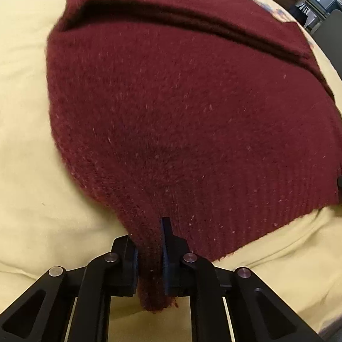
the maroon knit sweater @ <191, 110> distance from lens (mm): 128
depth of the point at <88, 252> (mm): 102
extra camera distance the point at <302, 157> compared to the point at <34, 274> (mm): 59
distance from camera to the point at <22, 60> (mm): 115
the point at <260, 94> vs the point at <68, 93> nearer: point at <68, 93>
